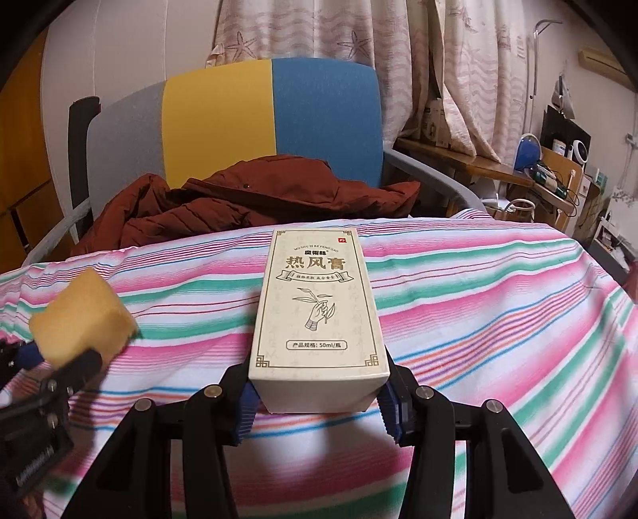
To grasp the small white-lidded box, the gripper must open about 2.0 in.
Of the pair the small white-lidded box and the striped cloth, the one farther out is the striped cloth.
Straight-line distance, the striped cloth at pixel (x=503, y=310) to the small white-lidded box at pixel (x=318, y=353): 7.6 in.
